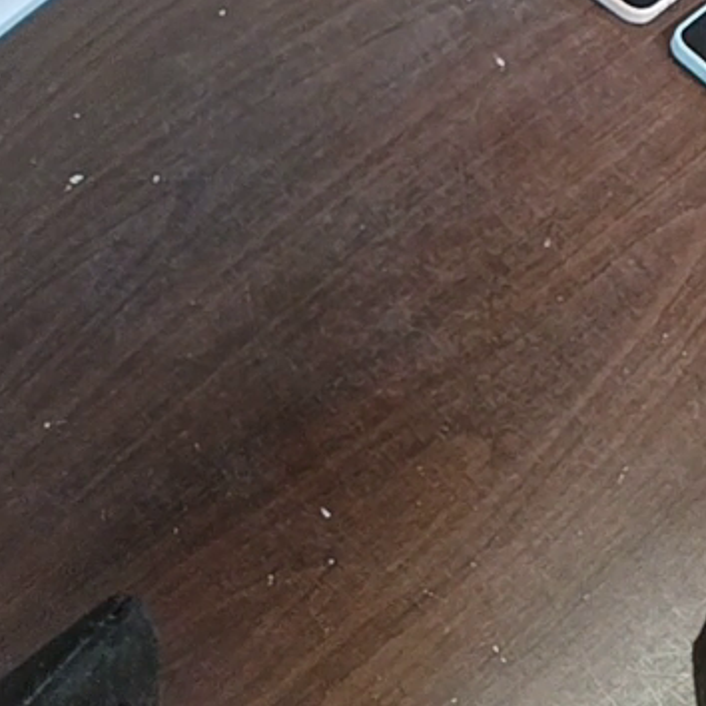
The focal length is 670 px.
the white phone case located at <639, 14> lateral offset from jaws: right by 12.3 centimeters
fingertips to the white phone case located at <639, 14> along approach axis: 32.8 centimeters
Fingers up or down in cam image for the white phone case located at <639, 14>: up
